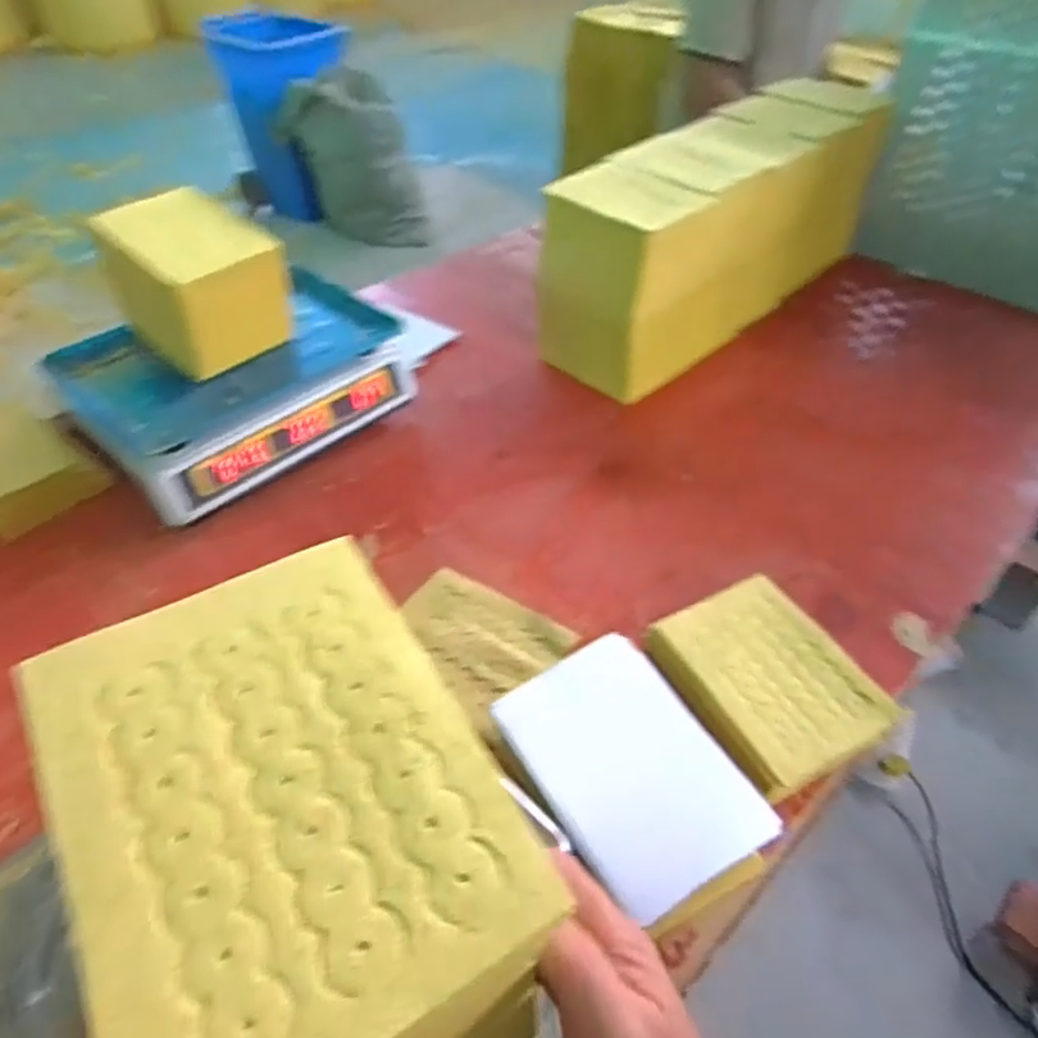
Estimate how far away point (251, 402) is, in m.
0.77
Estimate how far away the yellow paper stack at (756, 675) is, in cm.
58.8
